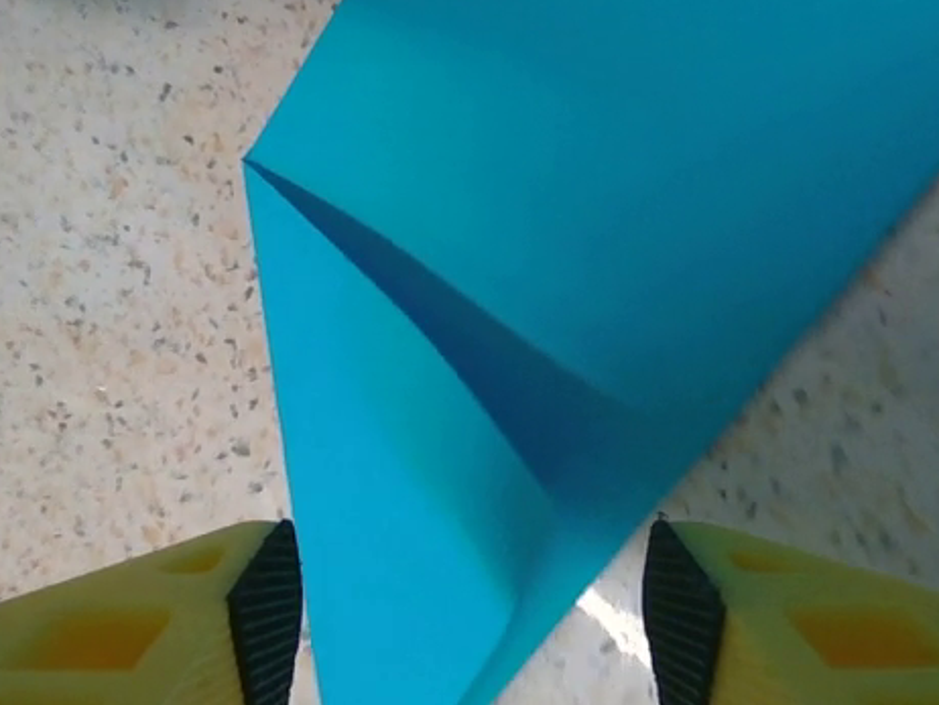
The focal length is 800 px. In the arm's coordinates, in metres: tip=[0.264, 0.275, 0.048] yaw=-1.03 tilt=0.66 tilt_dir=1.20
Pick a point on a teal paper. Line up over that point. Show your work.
Teal paper: pixel (671, 29)
Going straight down, the gripper lands at: (572, 491)
Error right in the picture: about 0.018 m
Error up in the picture: about 0.072 m
Picture right, in the arm's axes = (cos(yaw), sin(yaw)) = (cos(-1.03), sin(-1.03)) = (0.515, -0.857)
Picture up, in the arm's axes = (-sin(yaw), cos(yaw)) = (0.857, 0.515)
Move = error right * picture right + error up * picture up = 0.018 * (0.515, -0.857) + 0.072 * (0.857, 0.515) = (0.071, 0.022) m
Target = tip + move = (0.264, 0.275) + (0.071, 0.022) = (0.335, 0.297) m
Length of the move = sqrt(0.071^2 + 0.022^2) = 0.074 m
Lined up before the move (within 0.02 m)? 0.074 >= 0.02, so no
